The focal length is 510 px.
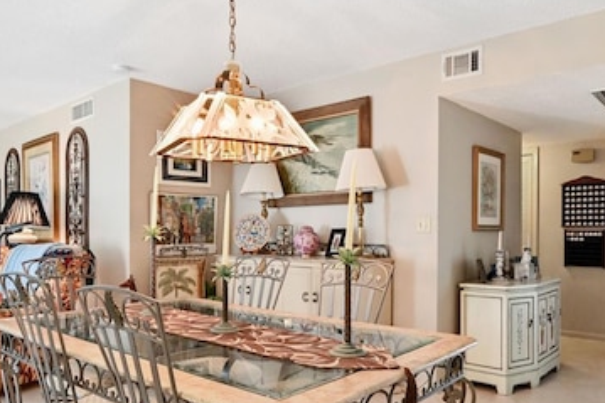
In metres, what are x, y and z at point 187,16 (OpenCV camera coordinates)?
(-0.68, -1.09, 3.14)

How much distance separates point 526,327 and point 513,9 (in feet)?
6.93

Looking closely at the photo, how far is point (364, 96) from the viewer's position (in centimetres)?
407

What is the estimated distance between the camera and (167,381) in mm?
1413

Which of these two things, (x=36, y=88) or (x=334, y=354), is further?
(x=36, y=88)

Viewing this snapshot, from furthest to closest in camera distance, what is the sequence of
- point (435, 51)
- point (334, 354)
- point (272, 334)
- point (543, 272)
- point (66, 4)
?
point (543, 272) > point (435, 51) > point (66, 4) > point (272, 334) > point (334, 354)

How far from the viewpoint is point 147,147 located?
174 inches

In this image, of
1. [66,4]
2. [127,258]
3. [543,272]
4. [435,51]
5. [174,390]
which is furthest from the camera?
[543,272]

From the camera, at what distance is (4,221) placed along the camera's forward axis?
4.88m

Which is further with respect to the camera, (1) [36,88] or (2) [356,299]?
(1) [36,88]

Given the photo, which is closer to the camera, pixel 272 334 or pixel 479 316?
pixel 272 334

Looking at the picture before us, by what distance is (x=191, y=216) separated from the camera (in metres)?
4.71

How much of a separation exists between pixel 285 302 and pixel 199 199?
4.66ft

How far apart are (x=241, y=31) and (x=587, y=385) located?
347 cm

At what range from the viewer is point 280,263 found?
400 centimetres

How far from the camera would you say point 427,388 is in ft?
5.40

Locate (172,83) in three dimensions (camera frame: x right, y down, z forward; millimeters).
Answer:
(-1103, -992, 4479)

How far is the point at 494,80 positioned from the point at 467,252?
4.29ft

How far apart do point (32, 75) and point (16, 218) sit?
1386 mm

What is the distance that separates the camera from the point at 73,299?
3.72 metres

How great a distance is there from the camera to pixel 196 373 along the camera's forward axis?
1465 millimetres

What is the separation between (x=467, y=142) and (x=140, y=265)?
287 centimetres

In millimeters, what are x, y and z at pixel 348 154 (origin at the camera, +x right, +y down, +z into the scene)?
(348, -345, 3864)
